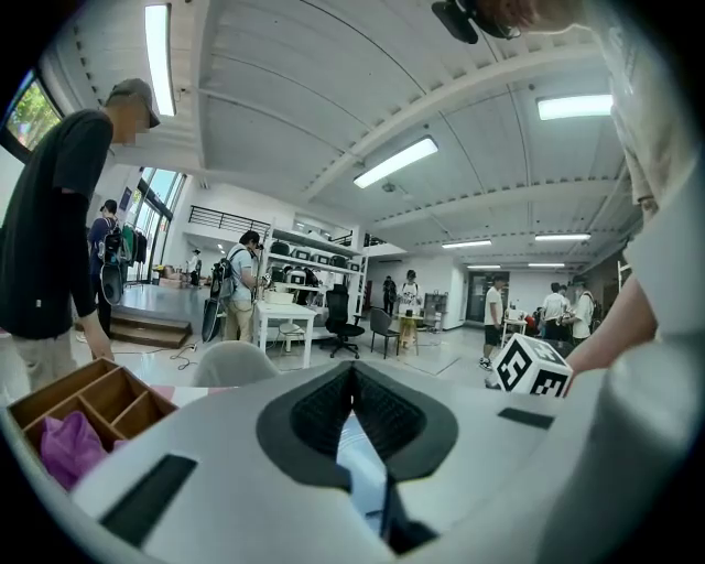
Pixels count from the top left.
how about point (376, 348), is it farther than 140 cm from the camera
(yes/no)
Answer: yes
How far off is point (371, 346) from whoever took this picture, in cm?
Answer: 297 cm
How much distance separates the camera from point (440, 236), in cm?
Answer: 439 cm
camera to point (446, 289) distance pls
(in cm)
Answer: 530 cm
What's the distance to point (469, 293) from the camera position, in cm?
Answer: 571 cm
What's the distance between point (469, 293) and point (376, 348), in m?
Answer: 4.99 m
